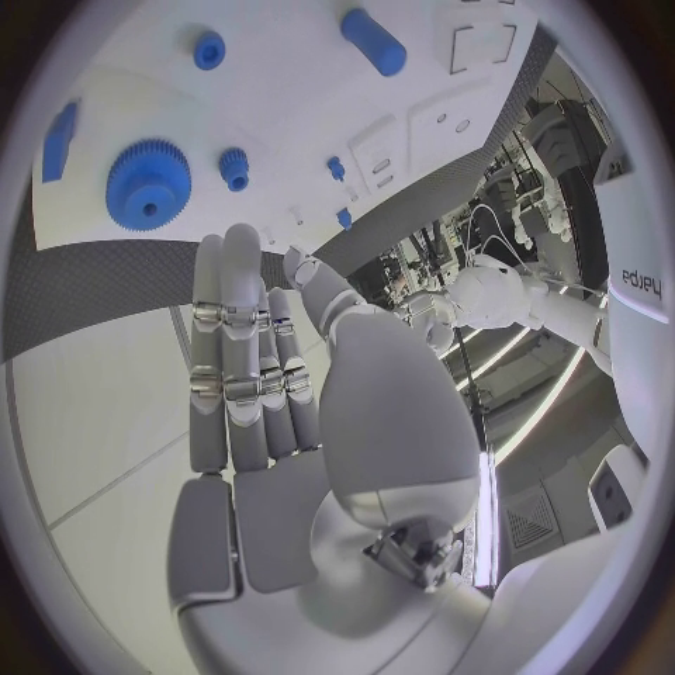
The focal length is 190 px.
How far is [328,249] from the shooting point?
407 mm

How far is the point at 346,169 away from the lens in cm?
18.8

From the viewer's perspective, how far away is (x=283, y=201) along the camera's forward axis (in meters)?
0.193

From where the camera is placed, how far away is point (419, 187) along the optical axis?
1.002 ft

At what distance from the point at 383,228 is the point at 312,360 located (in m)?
1.099

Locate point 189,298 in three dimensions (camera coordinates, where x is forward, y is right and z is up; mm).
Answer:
(271, -242, 54)

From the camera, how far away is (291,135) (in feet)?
0.391

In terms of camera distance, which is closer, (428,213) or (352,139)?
(352,139)

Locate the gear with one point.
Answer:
(148, 184)

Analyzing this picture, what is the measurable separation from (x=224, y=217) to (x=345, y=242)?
0.994 ft

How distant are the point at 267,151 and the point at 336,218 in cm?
18.5

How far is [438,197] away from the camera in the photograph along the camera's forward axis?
385 mm

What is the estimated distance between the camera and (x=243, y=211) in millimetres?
174

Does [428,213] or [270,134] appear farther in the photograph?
[428,213]

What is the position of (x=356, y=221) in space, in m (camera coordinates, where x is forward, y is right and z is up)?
(0.345, 0.050, 0.183)

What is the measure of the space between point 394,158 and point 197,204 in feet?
0.724

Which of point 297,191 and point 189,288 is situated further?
point 189,288

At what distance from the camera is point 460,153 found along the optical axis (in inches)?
8.32
